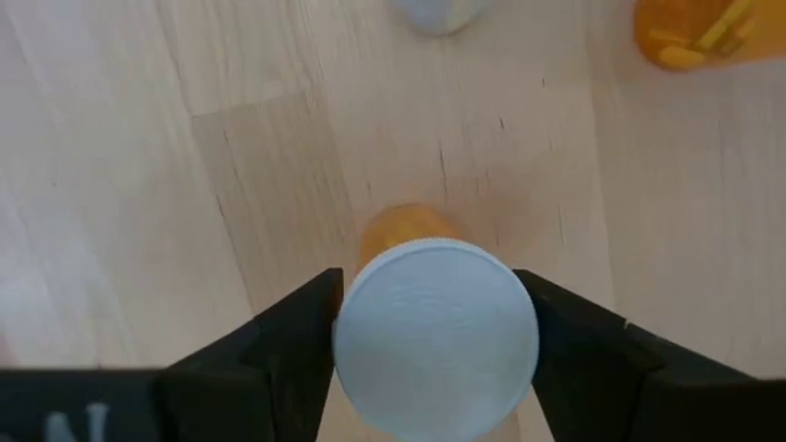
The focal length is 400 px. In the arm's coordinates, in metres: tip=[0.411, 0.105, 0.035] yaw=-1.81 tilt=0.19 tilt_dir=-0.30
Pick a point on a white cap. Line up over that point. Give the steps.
White cap: at (435, 339)
Going straight down, the gripper lands at: (428, 288)
Error right in the picture: about -0.002 m
Error up in the picture: about 0.000 m
Picture right, in the arm's axes = (cos(yaw), sin(yaw)) = (cos(-1.81), sin(-1.81)) = (-0.237, -0.972)
Picture up, in the arm's axes = (-sin(yaw), cos(yaw)) = (0.972, -0.237)
Move = error right * picture right + error up * picture up = -0.002 * (-0.237, -0.972) + 0.000 * (0.972, -0.237) = (0.000, 0.002) m
Target = tip + move = (0.411, 0.105) + (0.000, 0.002) = (0.411, 0.107) m
Length of the move = sqrt(0.000^2 + 0.002^2) = 0.002 m
Lined up before the move (within 0.02 m)? 0.002 < 0.02, so yes
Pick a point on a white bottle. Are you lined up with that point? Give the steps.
White bottle: at (440, 17)
Going straight down, the gripper lands at: (428, 288)
Error right in the picture: about 0.006 m
Error up in the picture: about 0.083 m
Picture right, in the arm's axes = (cos(yaw), sin(yaw)) = (cos(-1.81), sin(-1.81)) = (-0.237, -0.972)
Picture up, in the arm's axes = (-sin(yaw), cos(yaw)) = (0.972, -0.237)
Move = error right * picture right + error up * picture up = 0.006 * (-0.237, -0.972) + 0.083 * (0.972, -0.237) = (0.079, -0.026) m
Target = tip + move = (0.411, 0.105) + (0.079, -0.026) = (0.490, 0.079) m
Length of the move = sqrt(0.079^2 + (-0.026)^2) = 0.083 m
Lined up (within 0.02 m)? 0.083 >= 0.02, so no
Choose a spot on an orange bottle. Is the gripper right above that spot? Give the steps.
Orange bottle: at (696, 34)
Going straight down, the gripper lands at: (428, 288)
Error right in the picture: about 0.090 m
Error up in the picture: about 0.077 m
Picture right, in the arm's axes = (cos(yaw), sin(yaw)) = (cos(-1.81), sin(-1.81)) = (-0.237, -0.972)
Picture up, in the arm's axes = (-sin(yaw), cos(yaw)) = (0.972, -0.237)
Move = error right * picture right + error up * picture up = 0.090 * (-0.237, -0.972) + 0.077 * (0.972, -0.237) = (0.054, -0.106) m
Target = tip + move = (0.411, 0.105) + (0.054, -0.106) = (0.465, -0.001) m
Length of the move = sqrt(0.054^2 + (-0.106)^2) = 0.119 m
Lined up (within 0.02 m)? 0.119 >= 0.02, so no
